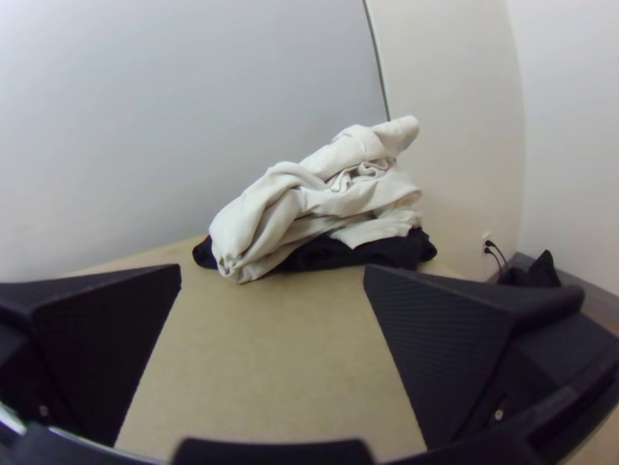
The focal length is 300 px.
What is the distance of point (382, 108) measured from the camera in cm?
71.6

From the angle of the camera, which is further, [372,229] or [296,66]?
[296,66]

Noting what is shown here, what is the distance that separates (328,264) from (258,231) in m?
0.10

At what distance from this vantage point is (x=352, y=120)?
686 millimetres

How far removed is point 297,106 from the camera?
2.013 ft

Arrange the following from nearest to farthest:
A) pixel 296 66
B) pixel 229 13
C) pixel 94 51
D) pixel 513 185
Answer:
pixel 94 51
pixel 229 13
pixel 296 66
pixel 513 185

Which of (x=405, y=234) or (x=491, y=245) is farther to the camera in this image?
(x=491, y=245)

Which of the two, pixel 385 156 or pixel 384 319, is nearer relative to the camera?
pixel 384 319

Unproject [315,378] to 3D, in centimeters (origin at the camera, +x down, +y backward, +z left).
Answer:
(12.2, -22.5, -0.8)

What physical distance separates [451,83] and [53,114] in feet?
3.58

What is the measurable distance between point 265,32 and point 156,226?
48.2 cm

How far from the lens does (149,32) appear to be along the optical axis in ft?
1.38

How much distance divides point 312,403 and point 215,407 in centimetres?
7.9

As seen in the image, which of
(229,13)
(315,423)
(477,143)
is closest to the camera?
(315,423)

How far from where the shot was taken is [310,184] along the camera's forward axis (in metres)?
0.33

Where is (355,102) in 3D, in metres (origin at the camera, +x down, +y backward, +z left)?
(-0.315, -0.676, -0.120)

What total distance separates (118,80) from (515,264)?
1863 millimetres

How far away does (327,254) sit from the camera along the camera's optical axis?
35.6 centimetres

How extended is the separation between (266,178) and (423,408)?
295 millimetres

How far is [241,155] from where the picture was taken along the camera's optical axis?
0.59 metres

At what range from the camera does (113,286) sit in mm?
61

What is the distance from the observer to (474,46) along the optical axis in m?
0.81

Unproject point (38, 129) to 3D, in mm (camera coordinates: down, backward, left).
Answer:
(-189, -374, 538)
